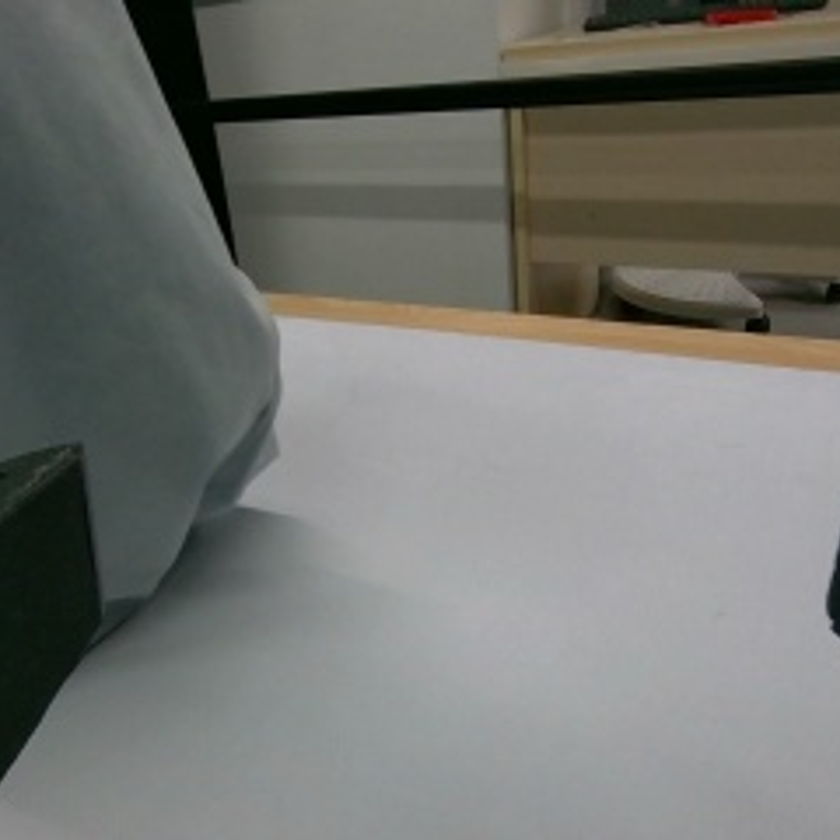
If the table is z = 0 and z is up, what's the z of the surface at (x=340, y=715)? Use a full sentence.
Measured up from the table, the surface at (x=340, y=715) is at 0 mm.

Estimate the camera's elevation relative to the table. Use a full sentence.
The lens's height over the table is 198 mm.

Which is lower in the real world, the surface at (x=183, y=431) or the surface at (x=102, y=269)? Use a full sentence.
The one that's lower is the surface at (x=183, y=431).

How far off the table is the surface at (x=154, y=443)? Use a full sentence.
The surface at (x=154, y=443) is 82 mm above the table.

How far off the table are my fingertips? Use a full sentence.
The tool tip's height over the table is 141 mm.

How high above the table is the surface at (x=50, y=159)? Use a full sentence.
The surface at (x=50, y=159) is 177 mm above the table.

